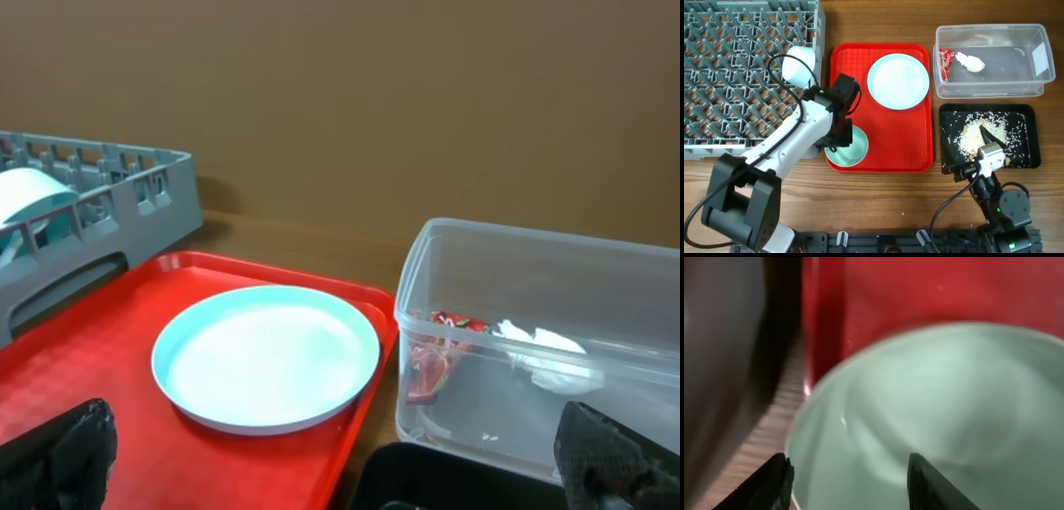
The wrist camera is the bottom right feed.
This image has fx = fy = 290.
[request] How far away from the viewer does the light-blue bowl at (964,419) sit, in millimeters?
[reply] The depth of the light-blue bowl at (964,419) is 142 mm.
[request] From the wrist camera, does the light-blue bowl at (964,419) show up left or right of the gripper?
[reply] For alignment with the light-blue bowl at (964,419), the direction of travel is right.
